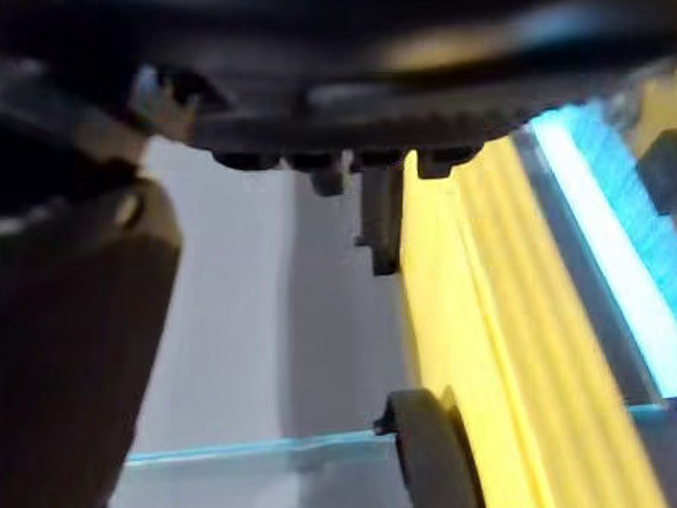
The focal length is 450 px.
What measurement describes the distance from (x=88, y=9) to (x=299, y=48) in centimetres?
2.3

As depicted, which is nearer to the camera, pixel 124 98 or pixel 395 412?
pixel 124 98

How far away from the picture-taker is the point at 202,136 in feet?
0.234

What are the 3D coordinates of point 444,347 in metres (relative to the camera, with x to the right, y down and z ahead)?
(0.065, 0.058, 0.288)

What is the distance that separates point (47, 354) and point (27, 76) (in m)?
0.033

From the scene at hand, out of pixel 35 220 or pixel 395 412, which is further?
pixel 395 412

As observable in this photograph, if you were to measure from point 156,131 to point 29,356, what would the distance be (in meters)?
0.034

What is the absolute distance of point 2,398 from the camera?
49 mm

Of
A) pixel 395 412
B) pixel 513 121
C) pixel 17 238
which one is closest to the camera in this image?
pixel 17 238

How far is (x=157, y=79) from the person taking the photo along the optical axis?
2.13 inches

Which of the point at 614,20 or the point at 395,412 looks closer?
the point at 614,20

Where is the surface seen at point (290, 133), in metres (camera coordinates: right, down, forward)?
(-0.007, -0.018, 0.068)

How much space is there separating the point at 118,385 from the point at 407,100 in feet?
0.186

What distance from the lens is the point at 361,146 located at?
0.073 meters

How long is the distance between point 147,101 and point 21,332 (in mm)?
31

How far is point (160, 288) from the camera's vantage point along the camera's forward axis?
0.067 metres

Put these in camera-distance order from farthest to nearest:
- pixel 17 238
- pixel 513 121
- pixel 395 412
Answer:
pixel 395 412
pixel 513 121
pixel 17 238

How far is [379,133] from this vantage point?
6.8 cm

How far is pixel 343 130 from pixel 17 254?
4.4cm

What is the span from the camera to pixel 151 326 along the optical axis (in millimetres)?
67

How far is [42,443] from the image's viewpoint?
0.055 metres

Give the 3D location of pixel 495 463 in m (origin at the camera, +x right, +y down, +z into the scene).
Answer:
(0.068, 0.092, 0.207)

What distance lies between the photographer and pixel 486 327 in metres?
0.195
